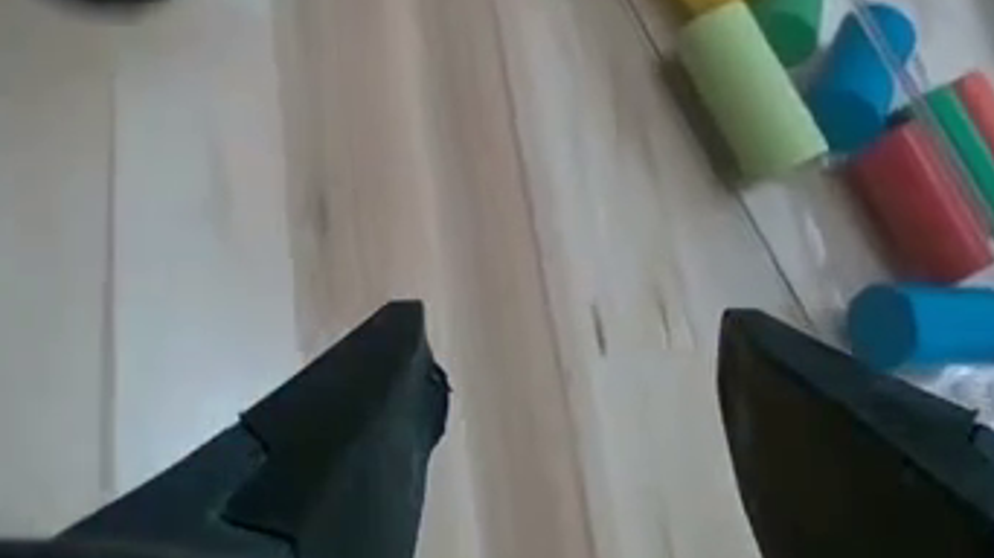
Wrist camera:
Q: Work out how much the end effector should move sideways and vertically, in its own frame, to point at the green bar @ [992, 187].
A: You'd move 18.2 cm right and 7.7 cm down.
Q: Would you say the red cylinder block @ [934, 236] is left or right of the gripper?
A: Pretty sure it's right.
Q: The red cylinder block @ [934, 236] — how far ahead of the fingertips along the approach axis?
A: 23.1 cm along the approach axis.
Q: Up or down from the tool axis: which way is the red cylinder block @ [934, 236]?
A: It's down.
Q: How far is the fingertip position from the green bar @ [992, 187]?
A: About 31.7 cm.
